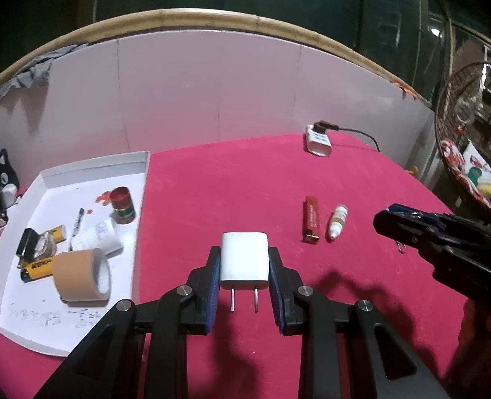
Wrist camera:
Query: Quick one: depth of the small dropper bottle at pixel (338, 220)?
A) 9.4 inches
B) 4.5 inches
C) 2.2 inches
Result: A)
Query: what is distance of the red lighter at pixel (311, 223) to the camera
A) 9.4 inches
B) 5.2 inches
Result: A)
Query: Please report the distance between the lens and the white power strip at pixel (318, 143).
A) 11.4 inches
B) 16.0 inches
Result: B)
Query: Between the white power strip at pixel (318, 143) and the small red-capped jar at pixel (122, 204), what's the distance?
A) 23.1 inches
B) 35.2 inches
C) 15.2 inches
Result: C)
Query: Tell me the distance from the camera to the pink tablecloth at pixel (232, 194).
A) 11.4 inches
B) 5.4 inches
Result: A)
